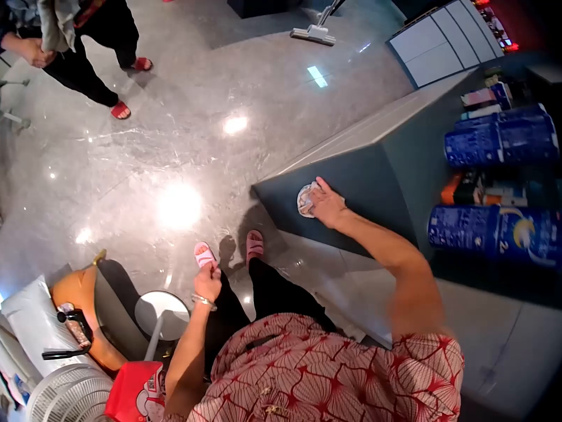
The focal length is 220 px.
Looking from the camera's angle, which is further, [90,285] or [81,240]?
[81,240]

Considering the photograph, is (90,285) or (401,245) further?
(90,285)

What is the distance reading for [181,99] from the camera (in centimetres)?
101.1

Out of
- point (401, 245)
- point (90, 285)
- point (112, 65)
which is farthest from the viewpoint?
point (112, 65)

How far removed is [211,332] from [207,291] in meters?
0.366

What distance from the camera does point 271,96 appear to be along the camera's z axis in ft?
3.830

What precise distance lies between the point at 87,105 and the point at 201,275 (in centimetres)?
130.2

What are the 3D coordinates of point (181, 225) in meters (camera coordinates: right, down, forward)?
(-0.515, 0.076, 1.044)

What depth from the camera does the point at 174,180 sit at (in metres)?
1.029

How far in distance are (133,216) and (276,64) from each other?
4.047ft

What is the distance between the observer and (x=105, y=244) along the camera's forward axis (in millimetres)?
881

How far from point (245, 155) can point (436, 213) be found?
994mm

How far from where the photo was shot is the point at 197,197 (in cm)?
106.9

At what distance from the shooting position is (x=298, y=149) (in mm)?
1207

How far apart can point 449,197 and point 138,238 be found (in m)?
1.282

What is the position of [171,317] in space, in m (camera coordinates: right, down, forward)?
(-0.574, 0.573, 0.951)

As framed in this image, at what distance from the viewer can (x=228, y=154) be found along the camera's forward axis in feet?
3.679

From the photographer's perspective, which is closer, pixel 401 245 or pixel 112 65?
pixel 401 245

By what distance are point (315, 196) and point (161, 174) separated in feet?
2.778

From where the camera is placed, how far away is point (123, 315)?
65.7 centimetres

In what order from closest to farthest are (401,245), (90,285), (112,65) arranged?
(401,245)
(90,285)
(112,65)

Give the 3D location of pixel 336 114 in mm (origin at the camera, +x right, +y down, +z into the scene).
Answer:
(380, -642, 1316)

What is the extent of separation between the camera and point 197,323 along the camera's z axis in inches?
14.43
